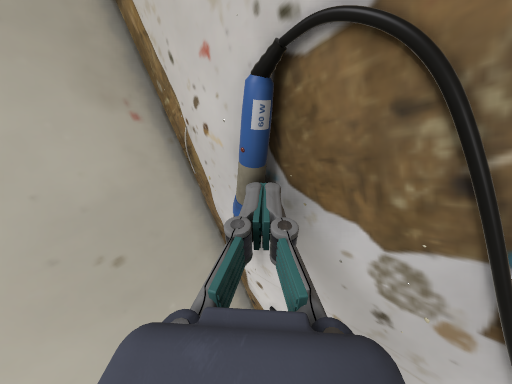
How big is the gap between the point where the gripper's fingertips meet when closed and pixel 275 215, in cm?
2.9

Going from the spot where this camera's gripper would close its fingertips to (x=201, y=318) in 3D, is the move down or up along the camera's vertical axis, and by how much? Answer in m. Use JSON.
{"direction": "down", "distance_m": 0.027}

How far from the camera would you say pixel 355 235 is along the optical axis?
0.126 meters

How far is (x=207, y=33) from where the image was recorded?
0.468ft

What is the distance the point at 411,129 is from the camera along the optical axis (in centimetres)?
8.1

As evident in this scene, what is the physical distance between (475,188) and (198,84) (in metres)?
0.204

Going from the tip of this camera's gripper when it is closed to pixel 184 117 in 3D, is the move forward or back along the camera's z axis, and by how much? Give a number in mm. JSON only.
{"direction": "forward", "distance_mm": 99}

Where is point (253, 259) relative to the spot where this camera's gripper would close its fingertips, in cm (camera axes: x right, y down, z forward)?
(-0.9, 8.9, 14.1)

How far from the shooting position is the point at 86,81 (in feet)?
0.714

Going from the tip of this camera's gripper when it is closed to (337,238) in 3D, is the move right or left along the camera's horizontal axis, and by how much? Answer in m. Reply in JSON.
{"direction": "right", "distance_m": 0.055}

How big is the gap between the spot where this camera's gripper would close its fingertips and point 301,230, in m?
0.052

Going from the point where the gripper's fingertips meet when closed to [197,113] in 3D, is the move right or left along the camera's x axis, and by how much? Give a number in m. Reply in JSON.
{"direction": "left", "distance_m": 0.069}

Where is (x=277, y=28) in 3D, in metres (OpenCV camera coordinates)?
(0.012, -0.089, 0.103)

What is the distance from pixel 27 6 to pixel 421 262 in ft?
1.308

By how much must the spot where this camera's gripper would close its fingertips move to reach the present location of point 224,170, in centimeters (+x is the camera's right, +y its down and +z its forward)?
(-4.2, -3.6, 8.4)

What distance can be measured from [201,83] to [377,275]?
0.213 meters

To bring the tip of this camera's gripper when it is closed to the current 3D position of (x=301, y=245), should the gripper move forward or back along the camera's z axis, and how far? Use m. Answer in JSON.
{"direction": "forward", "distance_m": 0.040}

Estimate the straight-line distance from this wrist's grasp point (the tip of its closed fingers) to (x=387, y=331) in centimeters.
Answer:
13.6

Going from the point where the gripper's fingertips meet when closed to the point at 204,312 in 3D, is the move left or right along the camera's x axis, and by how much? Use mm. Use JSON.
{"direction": "left", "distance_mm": 20}

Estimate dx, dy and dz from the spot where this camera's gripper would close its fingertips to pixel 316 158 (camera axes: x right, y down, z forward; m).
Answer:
(0.034, -0.032, -0.014)
